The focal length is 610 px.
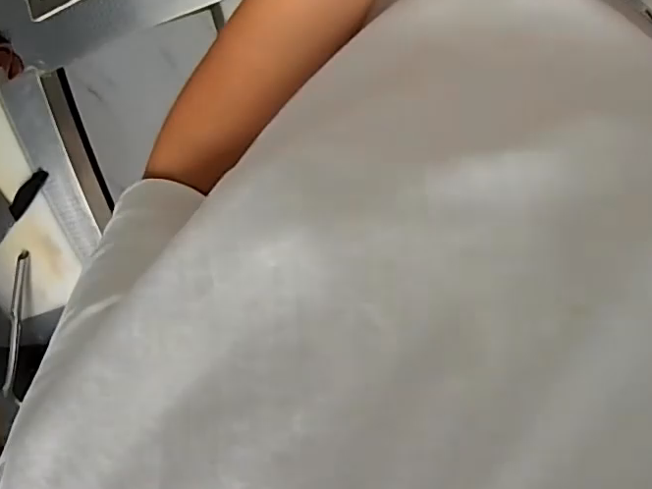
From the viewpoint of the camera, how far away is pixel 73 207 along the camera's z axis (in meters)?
0.924

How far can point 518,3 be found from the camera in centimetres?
31.4

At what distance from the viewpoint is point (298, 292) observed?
23.1 cm

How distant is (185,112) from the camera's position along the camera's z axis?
37.1cm

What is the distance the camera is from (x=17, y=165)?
2.938 feet

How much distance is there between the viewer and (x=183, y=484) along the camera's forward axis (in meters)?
0.198

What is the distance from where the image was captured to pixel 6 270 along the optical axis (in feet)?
3.276

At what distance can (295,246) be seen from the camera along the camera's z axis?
0.240 m

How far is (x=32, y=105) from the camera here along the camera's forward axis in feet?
2.783
